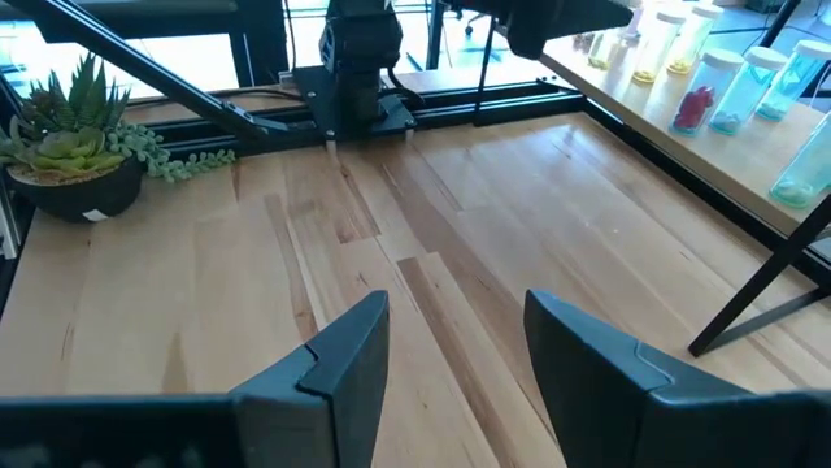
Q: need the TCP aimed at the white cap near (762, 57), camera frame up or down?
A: up
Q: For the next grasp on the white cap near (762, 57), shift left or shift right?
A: right
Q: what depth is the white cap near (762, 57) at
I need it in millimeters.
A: 309
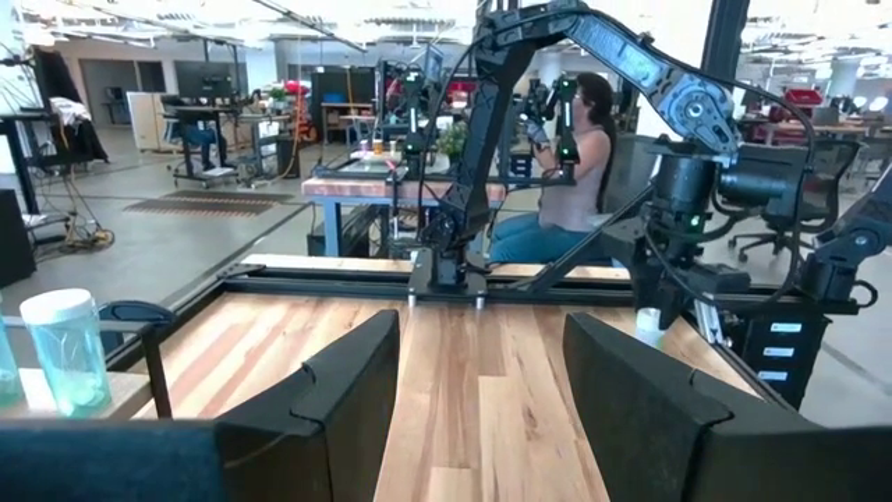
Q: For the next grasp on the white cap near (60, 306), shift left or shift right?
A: left
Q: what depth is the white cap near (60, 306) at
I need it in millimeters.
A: 216
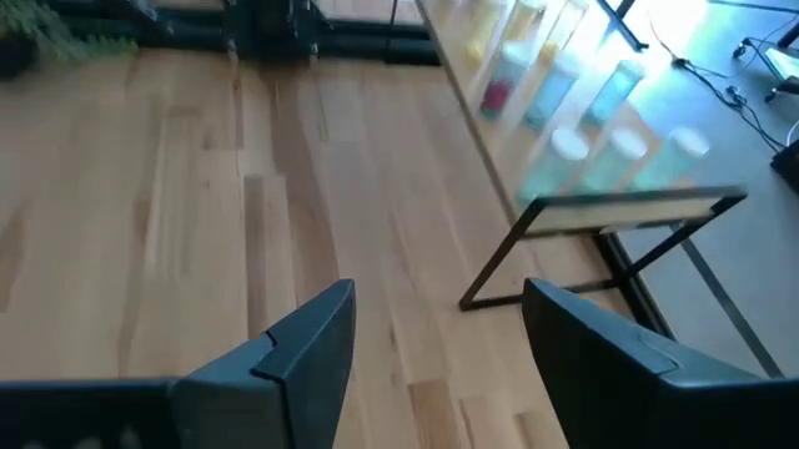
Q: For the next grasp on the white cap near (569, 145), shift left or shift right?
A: right
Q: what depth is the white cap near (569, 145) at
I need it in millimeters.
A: 284
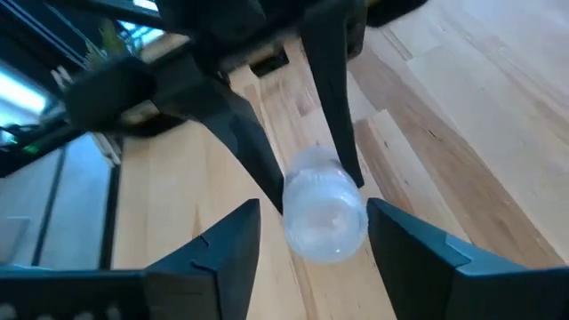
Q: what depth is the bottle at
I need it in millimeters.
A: 120
